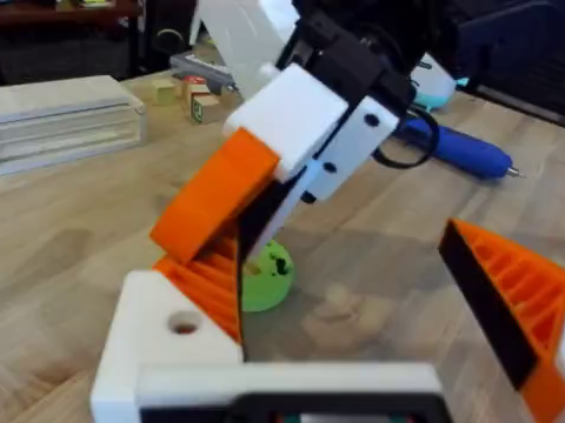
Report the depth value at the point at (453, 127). ~0.769 metres.
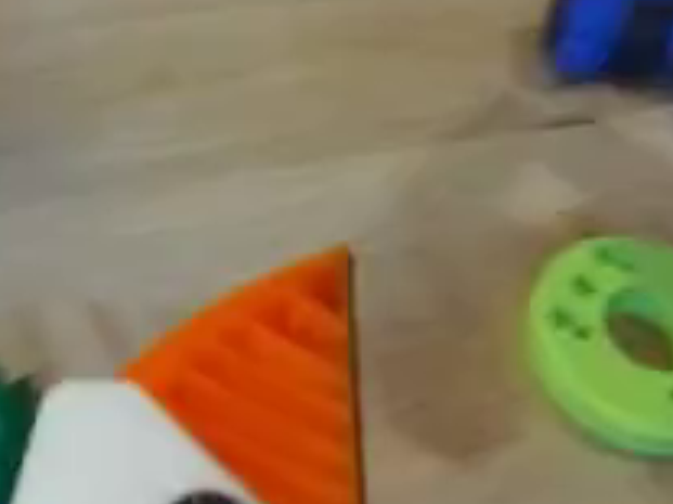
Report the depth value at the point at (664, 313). ~0.452 metres.
